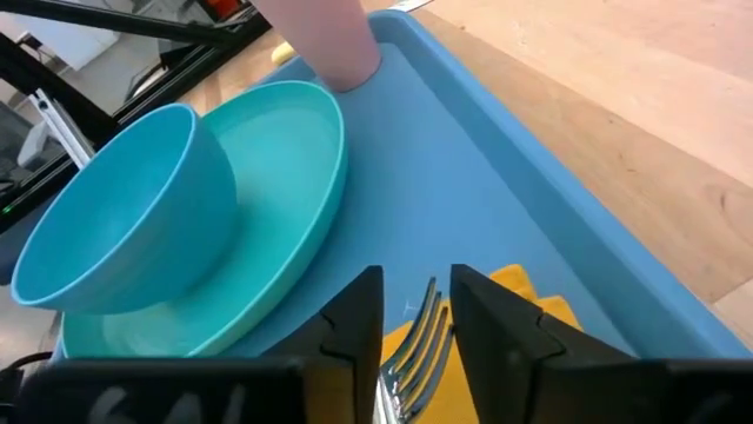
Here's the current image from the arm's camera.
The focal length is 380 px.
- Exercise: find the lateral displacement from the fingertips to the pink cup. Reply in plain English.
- Laterally, the pink cup lies away from the gripper tips by 5.2 centimeters to the left.
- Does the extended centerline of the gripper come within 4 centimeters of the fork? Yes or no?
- No.
